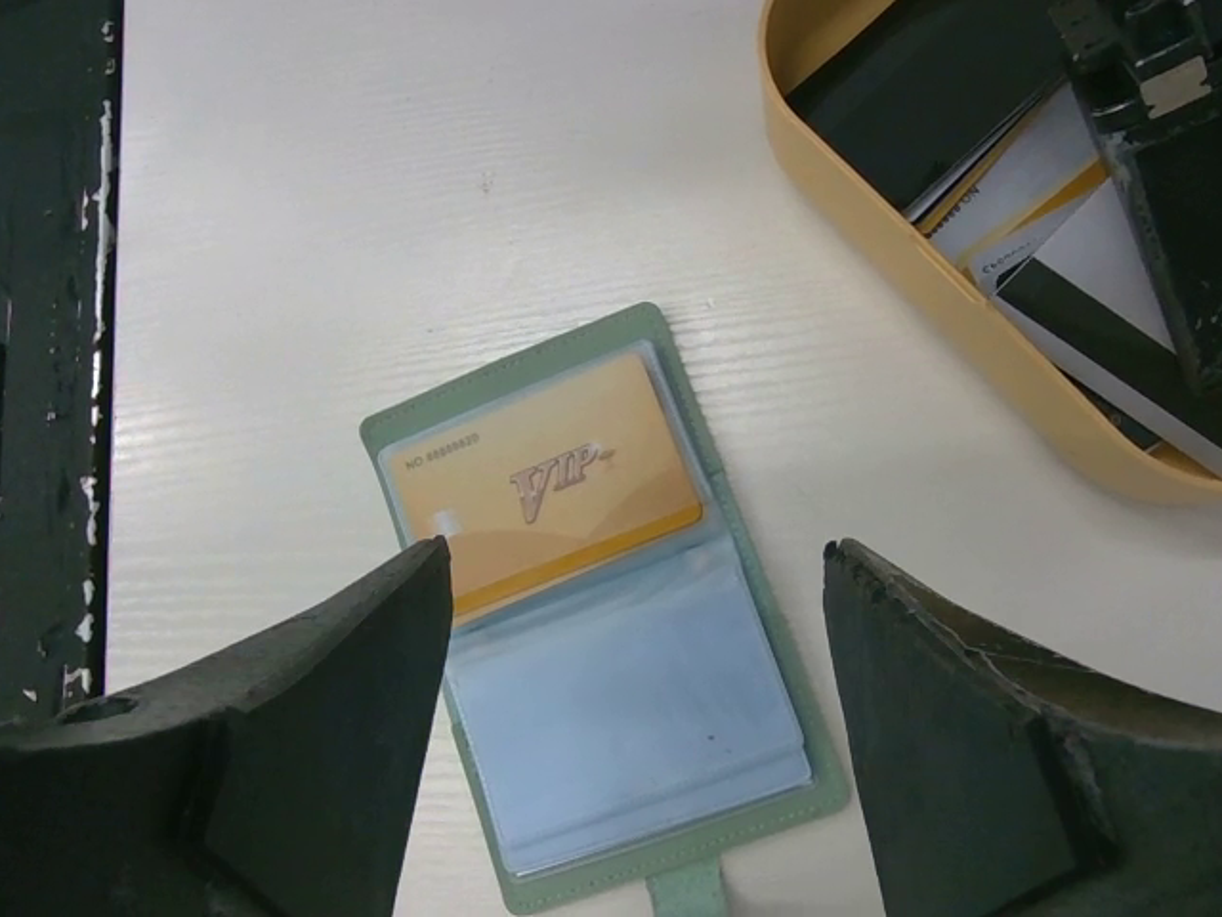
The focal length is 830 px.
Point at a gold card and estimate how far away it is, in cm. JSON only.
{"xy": [548, 482], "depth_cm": 24.9}
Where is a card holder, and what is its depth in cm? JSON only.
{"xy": [638, 726], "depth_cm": 23.6}
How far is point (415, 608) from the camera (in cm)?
12.4
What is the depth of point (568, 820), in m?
0.235
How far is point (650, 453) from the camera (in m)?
0.245
